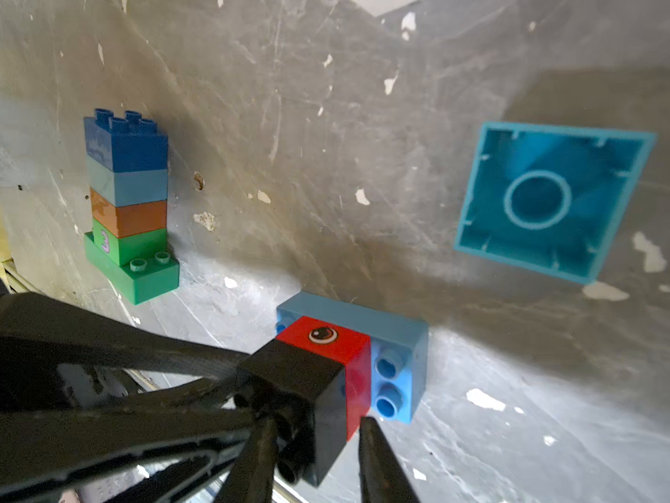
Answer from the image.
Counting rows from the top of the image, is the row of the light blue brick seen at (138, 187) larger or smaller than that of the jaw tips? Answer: Smaller.
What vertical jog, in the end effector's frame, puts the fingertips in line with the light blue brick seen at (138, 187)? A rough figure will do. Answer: Up: 4cm.
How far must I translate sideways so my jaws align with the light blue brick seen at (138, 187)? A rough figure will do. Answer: Left: 10cm.
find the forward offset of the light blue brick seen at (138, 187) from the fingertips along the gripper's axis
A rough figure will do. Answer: 12cm.
